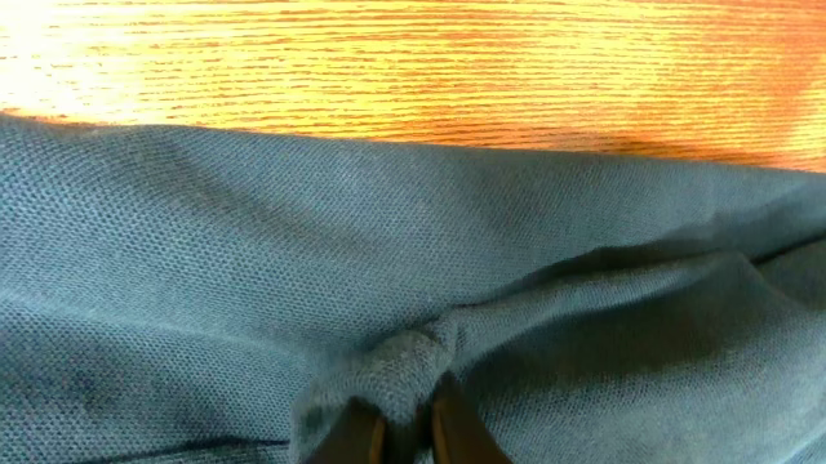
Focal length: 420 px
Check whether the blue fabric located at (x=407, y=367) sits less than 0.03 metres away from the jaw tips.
yes

